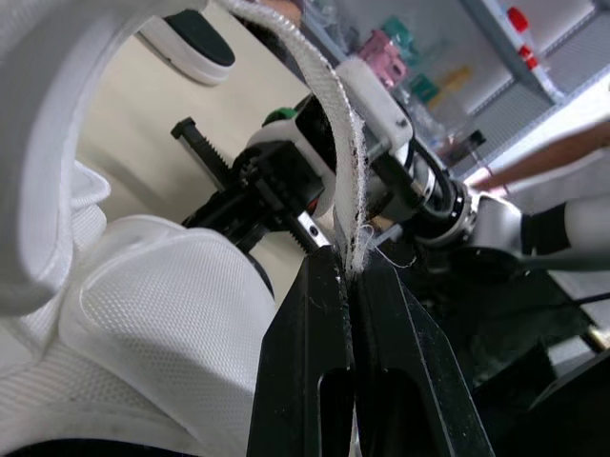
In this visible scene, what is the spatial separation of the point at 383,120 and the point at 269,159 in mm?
62

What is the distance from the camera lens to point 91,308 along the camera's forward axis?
96 millimetres

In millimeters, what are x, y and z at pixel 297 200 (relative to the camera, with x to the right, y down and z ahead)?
(-4, -15, 198)

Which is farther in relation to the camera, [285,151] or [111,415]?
[285,151]

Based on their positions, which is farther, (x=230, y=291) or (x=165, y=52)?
(x=165, y=52)

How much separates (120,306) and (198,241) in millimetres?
55

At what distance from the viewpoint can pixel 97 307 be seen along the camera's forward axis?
0.097m

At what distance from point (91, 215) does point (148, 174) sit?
0.318 feet

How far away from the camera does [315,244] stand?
0.208 metres

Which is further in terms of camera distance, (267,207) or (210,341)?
(267,207)

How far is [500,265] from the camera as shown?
320 mm

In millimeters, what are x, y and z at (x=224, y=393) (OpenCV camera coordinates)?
(-21, 44, 99)

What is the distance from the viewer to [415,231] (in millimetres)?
327

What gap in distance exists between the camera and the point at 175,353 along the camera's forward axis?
0.320ft

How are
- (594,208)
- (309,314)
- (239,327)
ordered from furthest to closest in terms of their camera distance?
(594,208), (239,327), (309,314)

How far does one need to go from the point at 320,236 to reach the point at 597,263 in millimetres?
238

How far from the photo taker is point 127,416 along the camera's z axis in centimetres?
8.3

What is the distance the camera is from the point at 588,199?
0.999 feet

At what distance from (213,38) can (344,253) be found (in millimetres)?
361

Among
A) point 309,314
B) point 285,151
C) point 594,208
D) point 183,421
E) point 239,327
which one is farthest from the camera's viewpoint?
point 594,208

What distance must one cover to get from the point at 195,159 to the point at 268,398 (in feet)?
0.594

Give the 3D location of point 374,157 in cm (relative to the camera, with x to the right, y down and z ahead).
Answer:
(3.2, -3.3, 17.8)

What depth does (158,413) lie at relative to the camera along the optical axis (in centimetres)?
8.7
